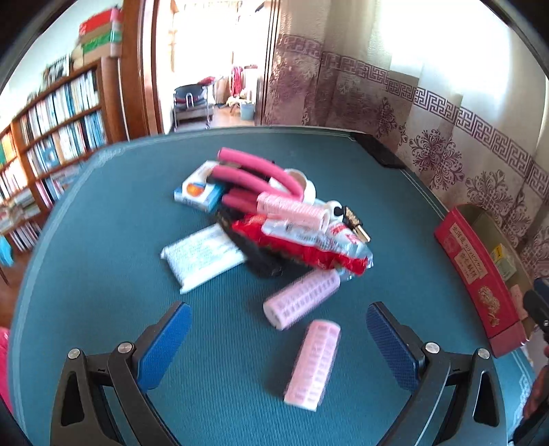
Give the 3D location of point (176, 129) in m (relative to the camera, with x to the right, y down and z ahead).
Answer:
(-1.522, -1.672, 2.565)

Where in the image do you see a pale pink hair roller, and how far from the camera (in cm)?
(295, 211), 18.9 cm

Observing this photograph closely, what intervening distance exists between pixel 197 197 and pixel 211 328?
16.0 cm

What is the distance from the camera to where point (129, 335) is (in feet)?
0.477

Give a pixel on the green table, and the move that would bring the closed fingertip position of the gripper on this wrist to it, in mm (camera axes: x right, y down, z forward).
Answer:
[103, 274], offset (-199, 4, 47)

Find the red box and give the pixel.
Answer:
[477,274]

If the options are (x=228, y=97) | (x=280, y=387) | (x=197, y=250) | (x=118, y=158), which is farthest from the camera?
(x=228, y=97)

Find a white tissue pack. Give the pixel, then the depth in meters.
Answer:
[202,256], 0.190 meters

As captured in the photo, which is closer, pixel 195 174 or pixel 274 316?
pixel 274 316

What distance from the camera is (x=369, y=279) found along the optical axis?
0.703 ft

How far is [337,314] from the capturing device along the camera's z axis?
0.608ft

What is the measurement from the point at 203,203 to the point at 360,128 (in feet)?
1.785

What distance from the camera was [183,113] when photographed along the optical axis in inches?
96.64

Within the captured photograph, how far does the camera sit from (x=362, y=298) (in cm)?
19.8

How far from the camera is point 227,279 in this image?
7.86 inches

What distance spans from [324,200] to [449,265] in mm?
220

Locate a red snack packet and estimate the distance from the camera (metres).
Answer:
(309,245), 0.165 metres

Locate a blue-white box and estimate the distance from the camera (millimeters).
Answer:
[199,190], 254 millimeters

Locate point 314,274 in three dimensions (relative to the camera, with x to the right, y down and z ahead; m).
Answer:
(0.032, 0.029, 0.182)

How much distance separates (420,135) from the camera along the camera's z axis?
1.180 ft

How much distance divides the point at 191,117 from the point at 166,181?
10.272 feet

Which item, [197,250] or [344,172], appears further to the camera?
[344,172]

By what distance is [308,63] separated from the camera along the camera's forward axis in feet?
1.216
